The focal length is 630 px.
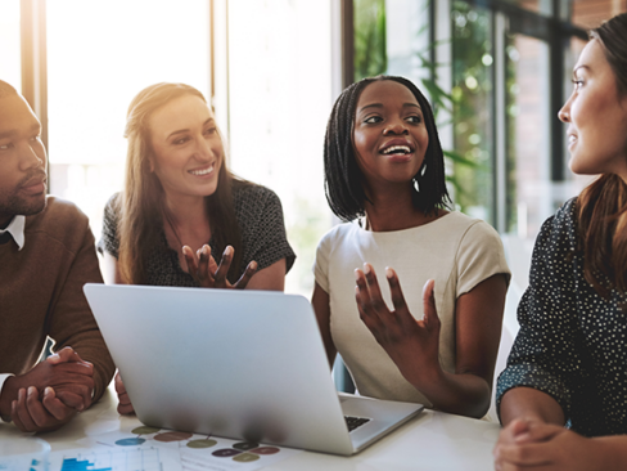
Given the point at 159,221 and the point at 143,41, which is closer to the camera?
the point at 159,221

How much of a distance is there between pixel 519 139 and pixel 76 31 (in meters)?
3.75

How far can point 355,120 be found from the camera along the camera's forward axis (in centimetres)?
157

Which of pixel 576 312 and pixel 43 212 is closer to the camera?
pixel 576 312

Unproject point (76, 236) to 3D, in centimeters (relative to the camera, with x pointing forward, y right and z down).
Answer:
(154, -57, 0)

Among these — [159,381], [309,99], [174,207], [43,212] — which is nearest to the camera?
[159,381]

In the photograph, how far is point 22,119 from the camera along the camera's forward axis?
4.72 ft

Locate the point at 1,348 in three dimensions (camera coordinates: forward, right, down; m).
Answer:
(1.41, -0.68, 0.25)

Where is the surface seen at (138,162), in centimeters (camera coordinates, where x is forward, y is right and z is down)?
(179, -49, -20)

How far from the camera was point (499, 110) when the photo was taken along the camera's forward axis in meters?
4.77

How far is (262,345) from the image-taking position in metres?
0.89

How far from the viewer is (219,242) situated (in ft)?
5.66

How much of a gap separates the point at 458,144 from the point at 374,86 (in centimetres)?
289

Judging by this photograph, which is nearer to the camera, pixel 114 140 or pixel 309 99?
pixel 114 140

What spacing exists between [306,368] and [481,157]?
3.96m

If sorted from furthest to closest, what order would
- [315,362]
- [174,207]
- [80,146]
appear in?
[80,146]
[174,207]
[315,362]

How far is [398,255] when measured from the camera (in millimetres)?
1542

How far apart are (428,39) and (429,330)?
3212 mm

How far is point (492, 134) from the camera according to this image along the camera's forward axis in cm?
472

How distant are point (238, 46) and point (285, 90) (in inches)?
14.4

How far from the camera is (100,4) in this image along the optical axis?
2521 mm

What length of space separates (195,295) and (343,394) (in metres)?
0.49

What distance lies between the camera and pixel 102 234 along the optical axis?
6.11ft
